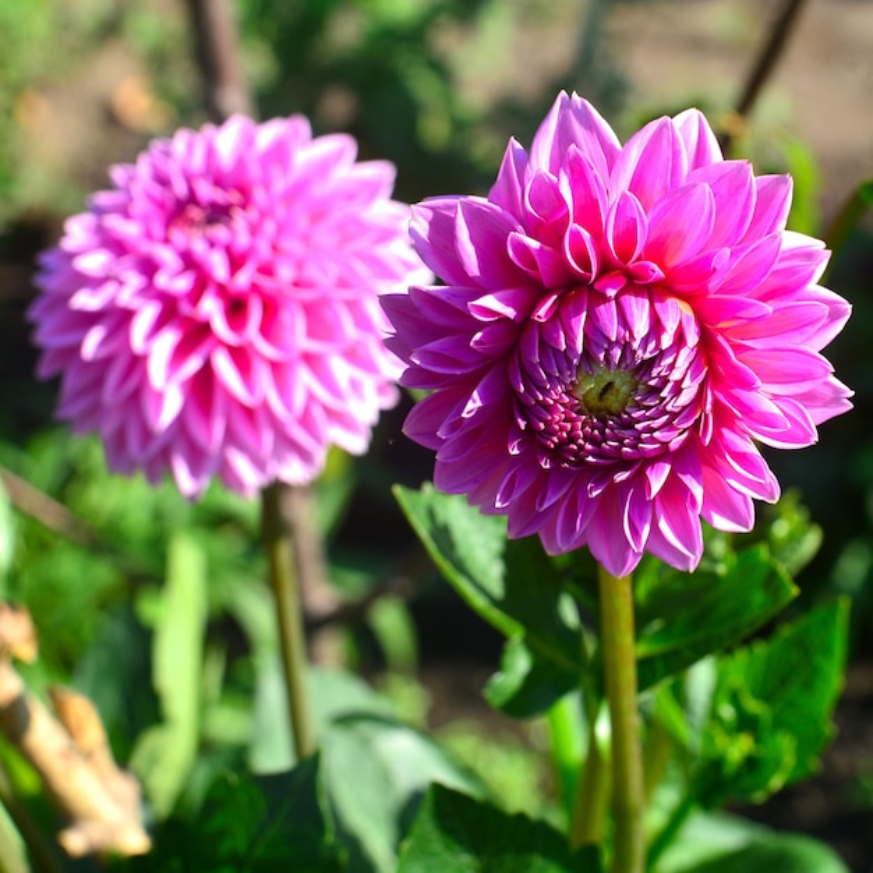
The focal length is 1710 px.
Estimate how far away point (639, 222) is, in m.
0.361
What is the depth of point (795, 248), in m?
0.364
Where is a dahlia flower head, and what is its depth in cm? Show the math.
Position in the image: (617, 336)
Endpoints: (596, 558), (650, 123)
Span in the image = sqrt((650 - 596)**2 + (558 - 123)**2) = 438 px
Real span ~ 9.4 cm
Depth = focal length * real span / span in the image = 1710 * 9.4 / 438 = 36.7 cm
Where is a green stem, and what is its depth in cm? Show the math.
Position in the image: (289, 614)
Endpoints: (272, 486), (306, 756)
Span in the image = sqrt((306 - 272)**2 + (756 - 486)**2) = 272 px
Real span ~ 8.9 cm
Depth = focal length * real span / span in the image = 1710 * 8.9 / 272 = 56.0 cm
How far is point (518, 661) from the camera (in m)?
0.444
